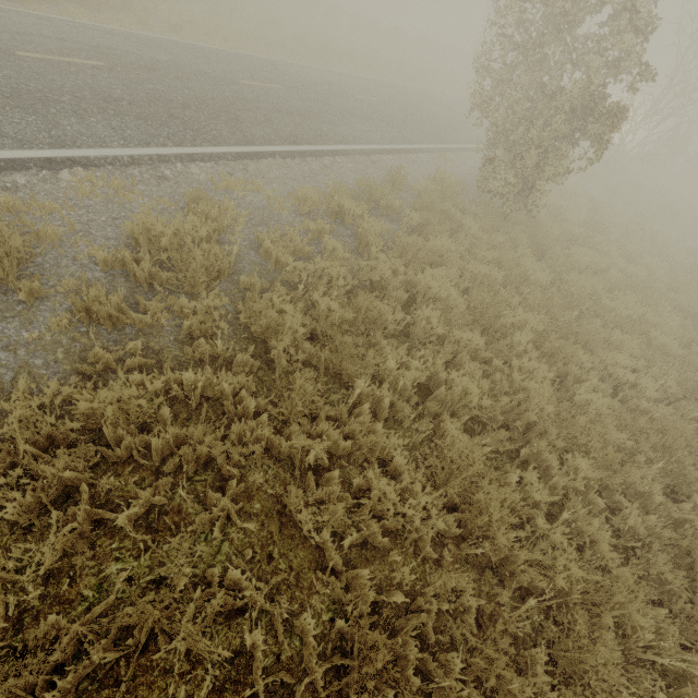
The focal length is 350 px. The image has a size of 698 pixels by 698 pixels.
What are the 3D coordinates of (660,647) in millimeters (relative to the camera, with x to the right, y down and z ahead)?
(2882, 2761, 3230)

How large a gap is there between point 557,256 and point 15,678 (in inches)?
392

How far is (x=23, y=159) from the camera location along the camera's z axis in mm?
4867

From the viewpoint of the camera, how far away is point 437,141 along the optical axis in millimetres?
12961

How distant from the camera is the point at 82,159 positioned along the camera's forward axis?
5328 mm

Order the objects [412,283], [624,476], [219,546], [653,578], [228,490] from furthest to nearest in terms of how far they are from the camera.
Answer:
1. [412,283]
2. [624,476]
3. [653,578]
4. [228,490]
5. [219,546]

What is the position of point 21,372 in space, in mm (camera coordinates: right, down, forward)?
(-2975, 213, 3168)

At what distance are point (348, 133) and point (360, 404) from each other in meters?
9.04

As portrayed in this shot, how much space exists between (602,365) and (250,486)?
6366mm

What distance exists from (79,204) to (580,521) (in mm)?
7363

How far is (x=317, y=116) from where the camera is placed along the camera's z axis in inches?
399

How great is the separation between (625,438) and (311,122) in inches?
398

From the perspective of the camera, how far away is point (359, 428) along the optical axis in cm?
369

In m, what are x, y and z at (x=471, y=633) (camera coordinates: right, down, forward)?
(1.06, 2.46, 3.02)

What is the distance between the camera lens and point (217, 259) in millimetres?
4566

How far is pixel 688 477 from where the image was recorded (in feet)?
15.6

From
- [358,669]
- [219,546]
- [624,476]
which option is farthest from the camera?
[624,476]

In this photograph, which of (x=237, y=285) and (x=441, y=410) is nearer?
(x=441, y=410)

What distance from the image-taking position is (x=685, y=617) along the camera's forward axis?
346cm

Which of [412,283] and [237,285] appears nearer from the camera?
[237,285]

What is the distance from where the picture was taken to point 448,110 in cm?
1748

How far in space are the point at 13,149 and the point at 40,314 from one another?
10.5 ft

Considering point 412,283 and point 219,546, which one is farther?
point 412,283
